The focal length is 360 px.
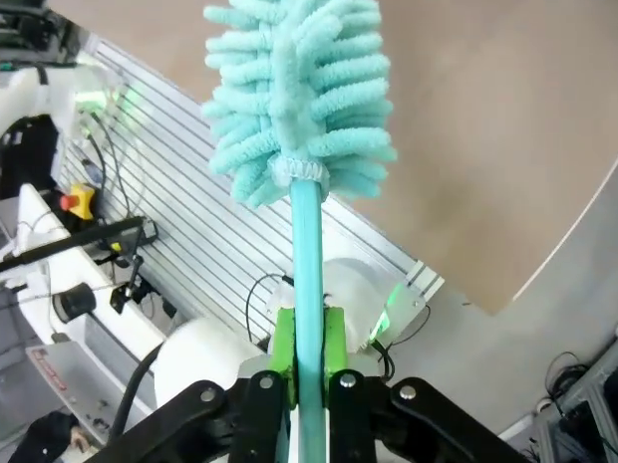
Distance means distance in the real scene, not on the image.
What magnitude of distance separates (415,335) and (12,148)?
93.57 inches

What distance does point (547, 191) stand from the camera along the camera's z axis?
0.377 meters

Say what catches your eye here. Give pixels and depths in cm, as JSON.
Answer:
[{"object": "smooth teal handle", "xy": [306, 250], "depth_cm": 11.9}]

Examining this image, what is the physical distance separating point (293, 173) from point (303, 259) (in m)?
0.028

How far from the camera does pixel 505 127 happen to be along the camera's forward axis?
0.380 meters

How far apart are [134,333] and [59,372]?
0.272 metres

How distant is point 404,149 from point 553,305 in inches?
47.22

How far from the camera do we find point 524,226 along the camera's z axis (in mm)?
398

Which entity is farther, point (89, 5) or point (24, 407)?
point (24, 407)

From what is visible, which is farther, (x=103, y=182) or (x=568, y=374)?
(x=568, y=374)

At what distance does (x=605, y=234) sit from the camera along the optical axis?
3.442ft

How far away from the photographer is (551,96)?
347mm

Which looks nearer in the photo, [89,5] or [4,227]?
[89,5]

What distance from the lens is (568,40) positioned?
0.317 metres

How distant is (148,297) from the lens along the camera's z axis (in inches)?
32.46

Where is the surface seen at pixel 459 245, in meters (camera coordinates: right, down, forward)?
(0.193, 0.017, 0.437)

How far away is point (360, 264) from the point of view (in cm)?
63.2

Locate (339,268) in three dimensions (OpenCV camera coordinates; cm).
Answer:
(5.2, 6.3, 61.6)
